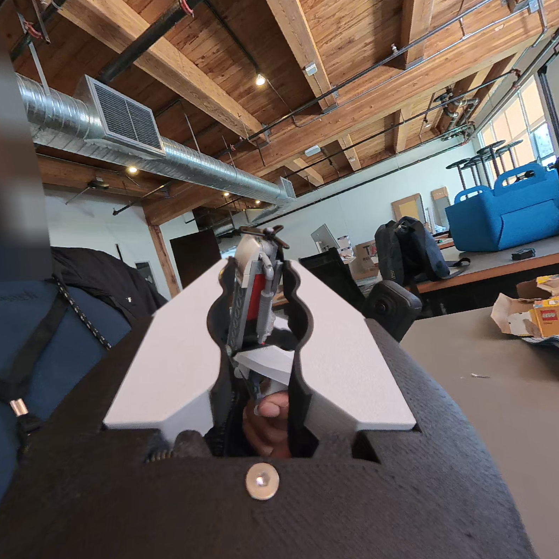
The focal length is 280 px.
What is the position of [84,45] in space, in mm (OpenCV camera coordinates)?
(-1803, -2128, 2561)

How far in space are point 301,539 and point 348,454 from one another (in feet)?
0.063

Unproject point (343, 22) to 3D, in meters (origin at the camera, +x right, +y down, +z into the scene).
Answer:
(0.712, -2.935, 3.404)

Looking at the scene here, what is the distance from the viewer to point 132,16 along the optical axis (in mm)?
2399

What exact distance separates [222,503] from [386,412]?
4.1 centimetres

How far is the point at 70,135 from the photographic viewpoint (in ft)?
7.218

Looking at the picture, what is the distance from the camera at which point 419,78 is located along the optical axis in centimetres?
430.0

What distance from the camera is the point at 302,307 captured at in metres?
0.101

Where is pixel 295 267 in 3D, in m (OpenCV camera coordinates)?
(0.006, -0.004, 0.125)

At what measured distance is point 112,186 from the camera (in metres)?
4.628

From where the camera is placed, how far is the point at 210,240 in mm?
2643

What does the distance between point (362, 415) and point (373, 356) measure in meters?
0.020

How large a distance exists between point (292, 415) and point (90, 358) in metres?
0.304

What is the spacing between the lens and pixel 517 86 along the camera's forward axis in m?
5.053

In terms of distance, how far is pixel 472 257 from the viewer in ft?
4.519

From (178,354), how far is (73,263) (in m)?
0.396

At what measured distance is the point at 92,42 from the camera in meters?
2.567

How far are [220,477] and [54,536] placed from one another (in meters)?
0.026
